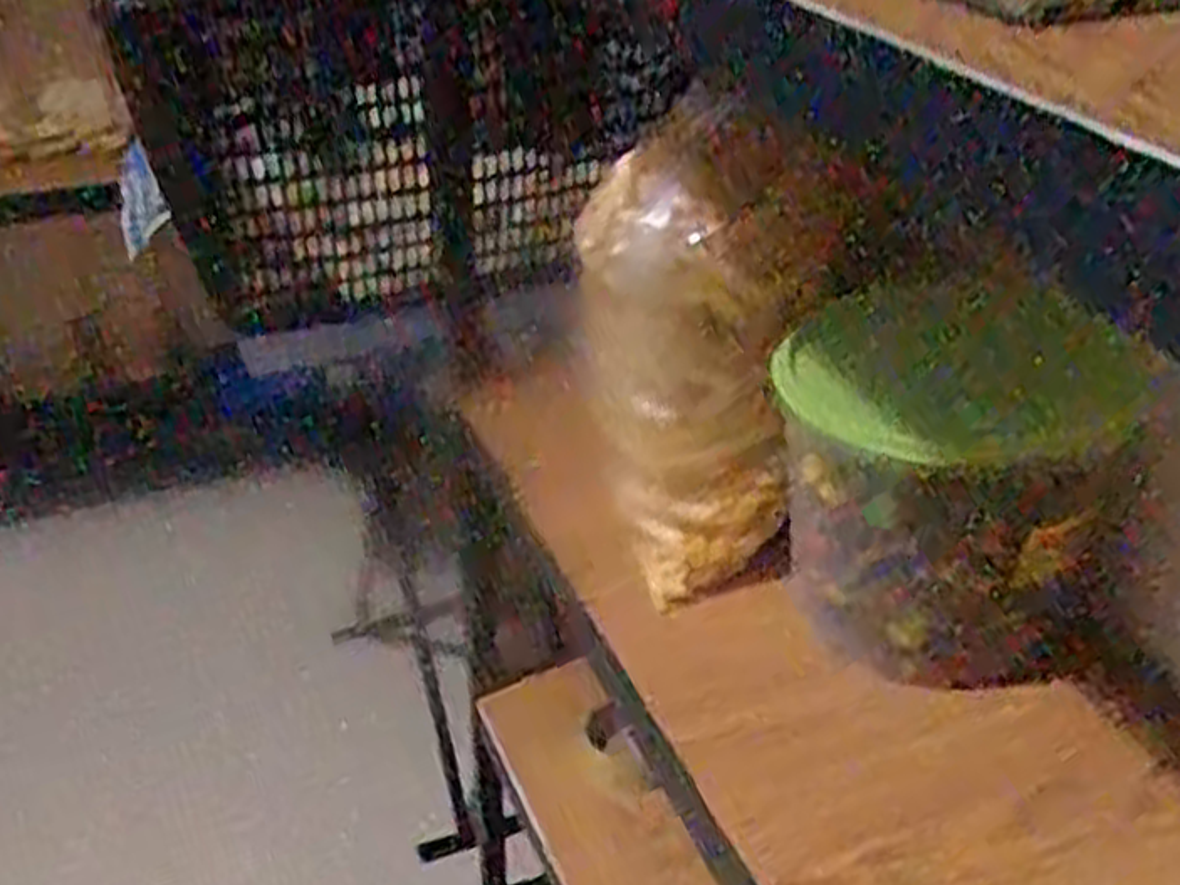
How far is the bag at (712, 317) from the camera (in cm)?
83.0
